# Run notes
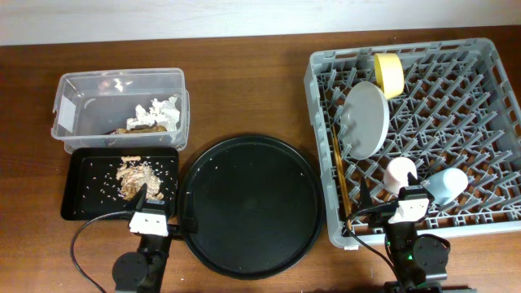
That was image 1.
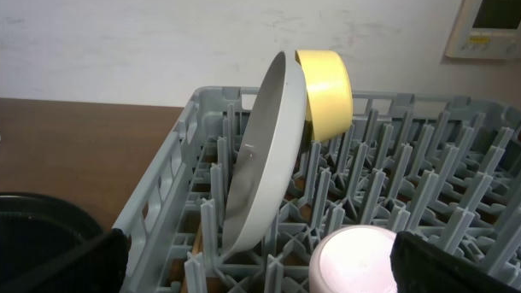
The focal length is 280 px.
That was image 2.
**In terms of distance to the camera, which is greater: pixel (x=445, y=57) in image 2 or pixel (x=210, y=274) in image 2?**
Pixel (x=445, y=57) in image 2

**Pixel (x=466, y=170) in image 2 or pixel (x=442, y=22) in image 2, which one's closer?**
Pixel (x=466, y=170) in image 2

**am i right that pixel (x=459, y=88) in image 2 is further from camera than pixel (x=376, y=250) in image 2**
Yep

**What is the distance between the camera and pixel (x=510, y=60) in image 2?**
55.3 cm

